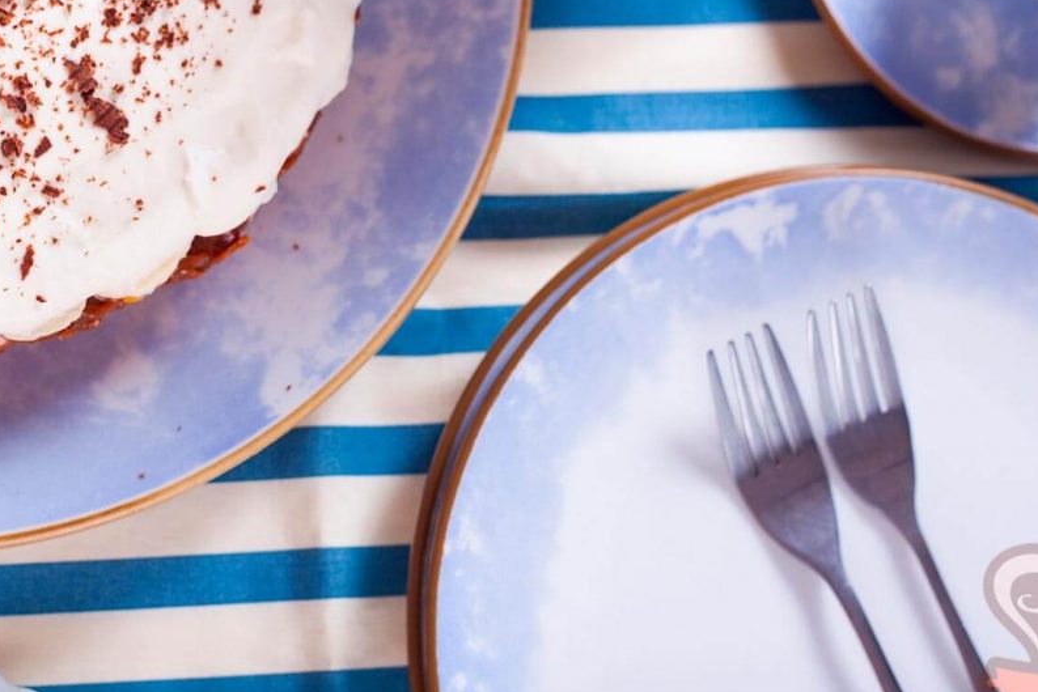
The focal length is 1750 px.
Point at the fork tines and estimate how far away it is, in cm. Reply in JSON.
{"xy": [855, 364], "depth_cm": 44.1}
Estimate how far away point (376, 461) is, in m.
0.444
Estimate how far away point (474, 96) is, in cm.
43.6
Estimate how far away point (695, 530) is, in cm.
43.7
